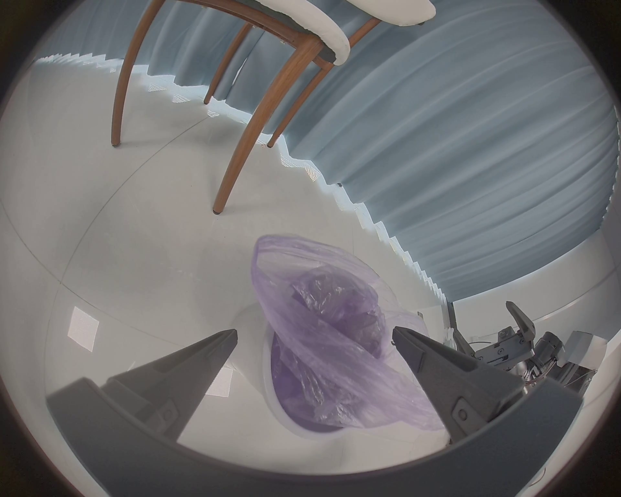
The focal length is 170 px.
what is distance of the point at 166,205 to the camera
(Unit: centimetres) No need to be exact.
Answer:
31
Where along the depth axis is the point at 201,355, counting from the camera? (Unit: centimetres) No need to be exact.
Answer:
6
I want to know how far the point at 295,123 is from the camera. (Unit: centimetres) No need to be exact.
Answer:
62
Please report how much more distance separates the camera from the point at 310,153 than from the point at 233,164. (Unit: centimetres) No need to be exact.
Answer:
41
